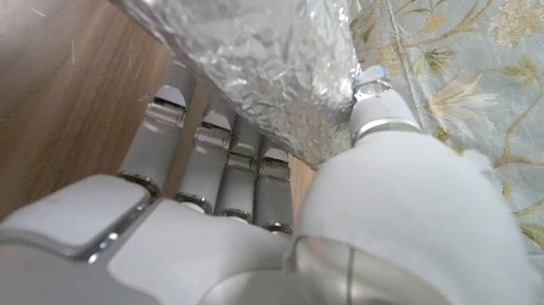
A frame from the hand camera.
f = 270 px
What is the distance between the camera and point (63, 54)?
15.6 centimetres

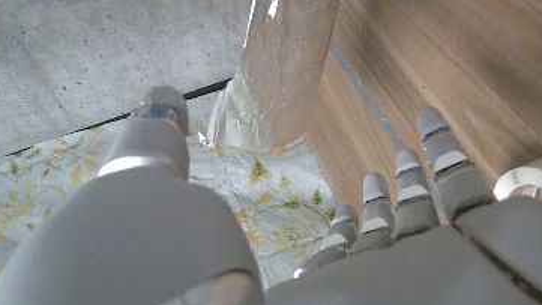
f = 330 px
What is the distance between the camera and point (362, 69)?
41.4 centimetres

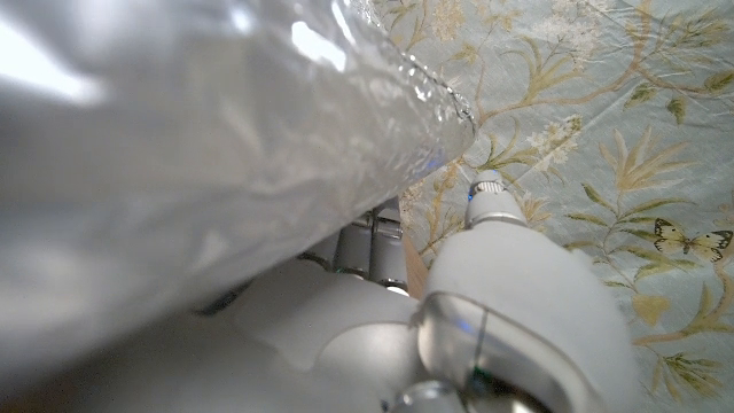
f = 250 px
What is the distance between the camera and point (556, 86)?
46.1 centimetres

